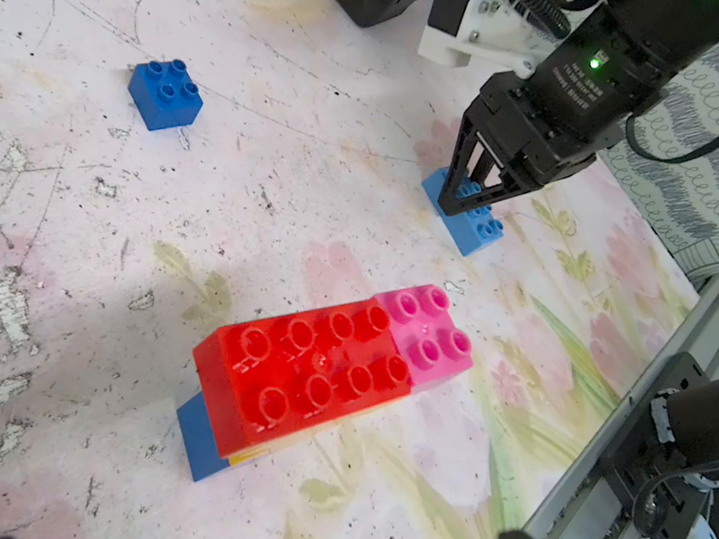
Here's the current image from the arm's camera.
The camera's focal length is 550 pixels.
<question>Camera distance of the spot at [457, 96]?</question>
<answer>55.0 centimeters.</answer>
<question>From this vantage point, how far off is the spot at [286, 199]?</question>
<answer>35.3 centimeters.</answer>
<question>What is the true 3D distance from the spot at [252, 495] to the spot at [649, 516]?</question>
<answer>29.1 centimeters.</answer>
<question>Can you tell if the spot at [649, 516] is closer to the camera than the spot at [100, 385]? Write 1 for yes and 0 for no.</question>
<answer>0</answer>
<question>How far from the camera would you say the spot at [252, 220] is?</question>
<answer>32.8 centimeters.</answer>
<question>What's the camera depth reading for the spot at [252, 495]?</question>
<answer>25.7 centimeters.</answer>
